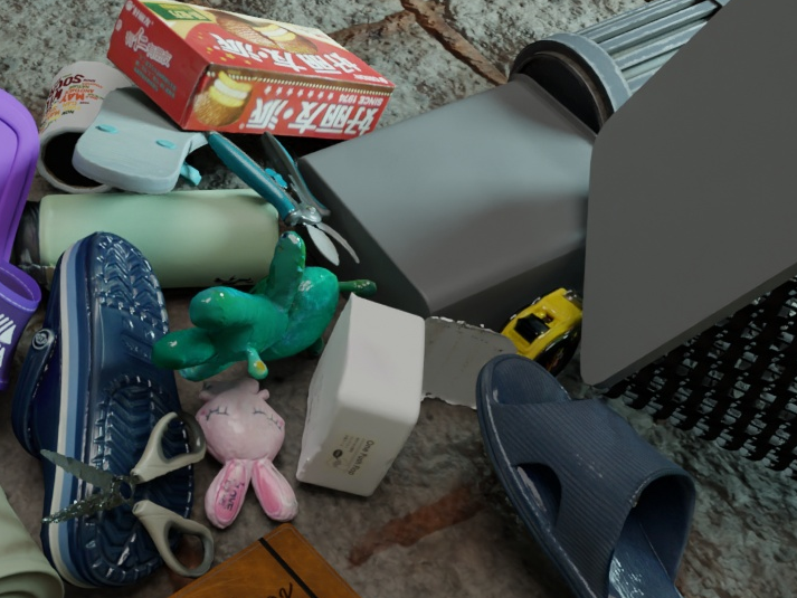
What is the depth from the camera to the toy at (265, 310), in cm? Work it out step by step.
Edges: (152, 358), (376, 288)
Physical size parallel to the image plane ≈ 15.7 cm
Size in pixels = √((376 − 152)² + (358 − 288)²) = 235 px
Focal length ≈ 1030 px
Depth = focal length × physical size / size in pixels = 1030 × 15.7 / 235 = 68.8 cm
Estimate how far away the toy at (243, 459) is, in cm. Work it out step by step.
Edges: (255, 380), (270, 518)
Physical size parallel to the image plane ≈ 9.4 cm
Size in pixels = √((270 − 255)² + (518 − 380)²) = 139 px
Depth = focal length × physical size / size in pixels = 1030 × 9.4 / 139 = 69.7 cm
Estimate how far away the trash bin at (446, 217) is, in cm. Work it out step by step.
Edges: (339, 270), (588, 178)
Physical size parallel to the image plane ≈ 21.0 cm
Size in pixels = √((588 − 339)² + (270 − 178)²) = 265 px
Depth = focal length × physical size / size in pixels = 1030 × 21.0 / 265 = 81.6 cm
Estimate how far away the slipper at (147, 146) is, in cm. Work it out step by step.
Edges: (94, 118), (197, 184)
Physical size parallel to the image plane ≈ 9.5 cm
Size in pixels = √((197 − 94)² + (184 − 118)²) = 122 px
Depth = focal length × physical size / size in pixels = 1030 × 9.5 / 122 = 80.2 cm
